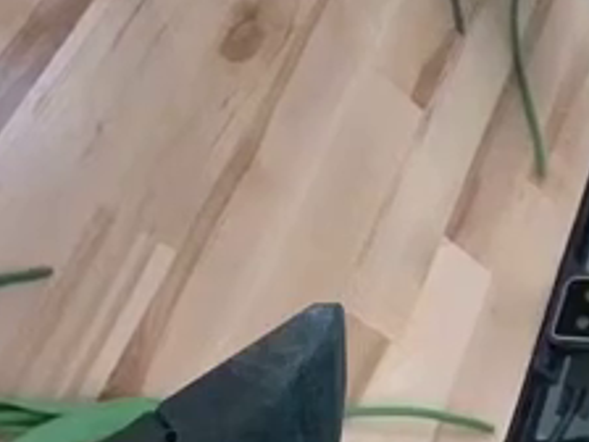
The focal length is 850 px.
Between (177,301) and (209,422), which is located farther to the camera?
(177,301)

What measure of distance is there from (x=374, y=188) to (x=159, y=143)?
0.398 feet

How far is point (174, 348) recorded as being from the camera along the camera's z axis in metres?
0.395

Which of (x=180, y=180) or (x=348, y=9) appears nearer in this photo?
(x=180, y=180)

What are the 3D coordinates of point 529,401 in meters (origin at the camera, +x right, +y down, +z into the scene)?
(0.143, 0.110, 0.505)

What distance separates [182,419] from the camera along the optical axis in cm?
7.7

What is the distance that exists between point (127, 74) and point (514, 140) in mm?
246

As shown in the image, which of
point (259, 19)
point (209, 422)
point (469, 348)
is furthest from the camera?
point (469, 348)

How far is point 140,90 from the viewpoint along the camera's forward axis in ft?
1.313

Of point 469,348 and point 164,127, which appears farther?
point 469,348

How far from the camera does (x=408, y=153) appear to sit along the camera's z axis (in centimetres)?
47.8

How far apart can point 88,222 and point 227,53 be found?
0.107 m

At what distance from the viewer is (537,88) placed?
54.2cm

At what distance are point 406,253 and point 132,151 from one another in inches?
6.25

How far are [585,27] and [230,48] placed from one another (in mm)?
282

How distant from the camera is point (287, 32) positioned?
44.4cm

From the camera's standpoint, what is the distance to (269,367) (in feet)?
0.290

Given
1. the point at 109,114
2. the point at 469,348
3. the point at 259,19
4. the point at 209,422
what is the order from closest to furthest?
the point at 209,422, the point at 109,114, the point at 259,19, the point at 469,348

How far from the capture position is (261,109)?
432 millimetres

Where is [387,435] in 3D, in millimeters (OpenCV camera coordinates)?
(50, 113, 449)

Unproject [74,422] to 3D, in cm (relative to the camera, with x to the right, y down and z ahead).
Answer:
(-8.6, 8.1, 36.6)

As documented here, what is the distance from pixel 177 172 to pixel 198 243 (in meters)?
0.034

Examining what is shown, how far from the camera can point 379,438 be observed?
446 millimetres
